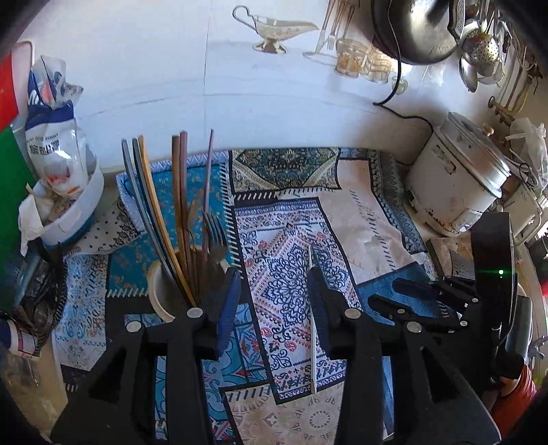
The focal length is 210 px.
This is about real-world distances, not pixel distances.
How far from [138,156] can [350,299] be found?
34.5 centimetres

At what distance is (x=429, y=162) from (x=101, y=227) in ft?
2.31

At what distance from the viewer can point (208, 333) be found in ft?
0.23

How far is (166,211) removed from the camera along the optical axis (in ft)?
1.14

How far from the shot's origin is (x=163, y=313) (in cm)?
16.8

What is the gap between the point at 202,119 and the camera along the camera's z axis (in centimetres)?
32.3

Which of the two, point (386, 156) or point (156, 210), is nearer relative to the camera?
point (156, 210)

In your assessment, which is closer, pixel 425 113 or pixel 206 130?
pixel 206 130

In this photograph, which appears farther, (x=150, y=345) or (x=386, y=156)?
(x=386, y=156)

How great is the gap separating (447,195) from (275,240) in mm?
406

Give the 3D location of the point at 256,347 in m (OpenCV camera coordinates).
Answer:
(-0.024, 0.169, 0.243)

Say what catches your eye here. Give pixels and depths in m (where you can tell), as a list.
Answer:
- white rice cooker (459, 181)
- white chopstick (312, 335)
- white bowl (94, 187)
- white cup (158, 294): 0.182 m
- patterned cloth (362, 212): 0.419 m
- fork (214, 229): 0.207 m

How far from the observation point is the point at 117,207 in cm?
31.8

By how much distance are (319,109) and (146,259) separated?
1.335 ft

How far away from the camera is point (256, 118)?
0.35 meters

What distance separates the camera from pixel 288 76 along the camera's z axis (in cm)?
29.4

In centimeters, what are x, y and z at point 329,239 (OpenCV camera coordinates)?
(10.0, 3.4, 37.0)

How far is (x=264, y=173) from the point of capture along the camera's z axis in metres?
0.44
